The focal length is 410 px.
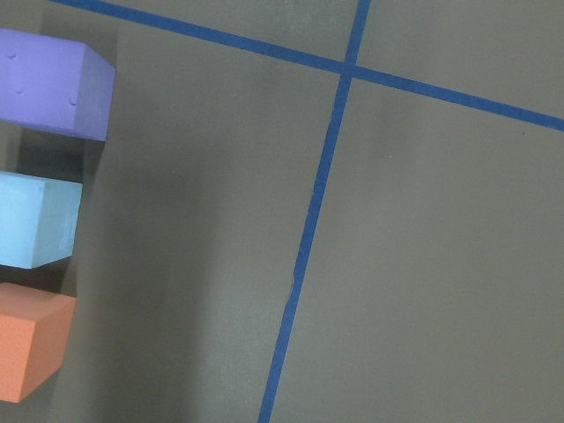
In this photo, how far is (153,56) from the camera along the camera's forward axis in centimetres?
33.9

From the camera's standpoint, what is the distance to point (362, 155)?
353 mm

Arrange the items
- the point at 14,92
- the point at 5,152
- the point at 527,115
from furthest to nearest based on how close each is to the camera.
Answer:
the point at 527,115
the point at 5,152
the point at 14,92

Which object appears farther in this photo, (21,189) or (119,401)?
(119,401)

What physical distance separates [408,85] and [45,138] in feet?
1.018

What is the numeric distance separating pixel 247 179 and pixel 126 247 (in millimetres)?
118

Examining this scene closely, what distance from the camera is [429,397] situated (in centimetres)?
36.7

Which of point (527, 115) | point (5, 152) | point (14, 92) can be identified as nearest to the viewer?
point (14, 92)

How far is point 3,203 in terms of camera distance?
0.904 feet

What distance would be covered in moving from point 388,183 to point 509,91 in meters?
0.135

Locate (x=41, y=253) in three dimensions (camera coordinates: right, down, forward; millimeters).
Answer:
(-173, 31, 293)

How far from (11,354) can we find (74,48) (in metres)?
0.215

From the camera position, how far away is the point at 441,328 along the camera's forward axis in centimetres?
36.4

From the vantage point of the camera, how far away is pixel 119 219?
13.54 inches

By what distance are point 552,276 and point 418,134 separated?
0.179 m

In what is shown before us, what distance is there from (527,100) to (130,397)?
43.4 cm

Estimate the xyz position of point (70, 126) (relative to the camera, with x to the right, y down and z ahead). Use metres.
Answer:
(-0.145, -0.057, 0.279)

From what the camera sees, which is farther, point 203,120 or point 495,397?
point 495,397

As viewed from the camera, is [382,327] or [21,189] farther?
[382,327]

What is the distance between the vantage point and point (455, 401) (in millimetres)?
368

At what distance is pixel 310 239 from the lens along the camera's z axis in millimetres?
354

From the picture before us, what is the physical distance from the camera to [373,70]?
0.350 meters

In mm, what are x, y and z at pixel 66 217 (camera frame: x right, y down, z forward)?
(-171, 6, 323)
